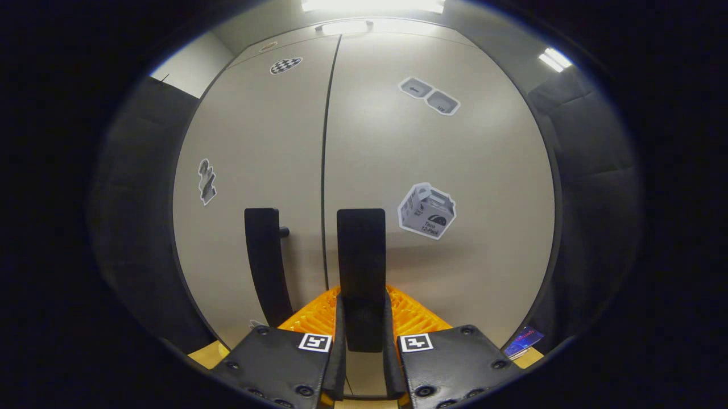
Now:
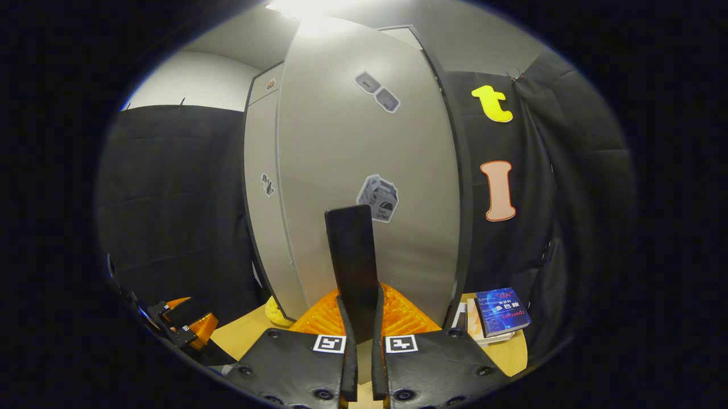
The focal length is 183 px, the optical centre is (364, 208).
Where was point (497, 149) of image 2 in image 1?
hidden
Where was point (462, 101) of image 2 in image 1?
hidden
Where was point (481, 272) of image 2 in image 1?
hidden
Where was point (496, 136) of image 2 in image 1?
hidden
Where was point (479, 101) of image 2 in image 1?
hidden
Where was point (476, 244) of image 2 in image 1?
hidden
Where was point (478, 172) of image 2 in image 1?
hidden
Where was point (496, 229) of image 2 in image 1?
hidden
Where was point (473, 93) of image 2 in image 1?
hidden
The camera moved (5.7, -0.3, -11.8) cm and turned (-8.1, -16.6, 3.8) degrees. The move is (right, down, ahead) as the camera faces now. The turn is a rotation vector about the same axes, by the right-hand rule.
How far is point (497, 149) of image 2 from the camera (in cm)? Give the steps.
In image 1: hidden, so can't triangulate
Estimated depth ≈ 66.1 cm
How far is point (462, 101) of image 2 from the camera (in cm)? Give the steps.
In image 1: hidden, so can't triangulate
Estimated depth ≈ 68.5 cm
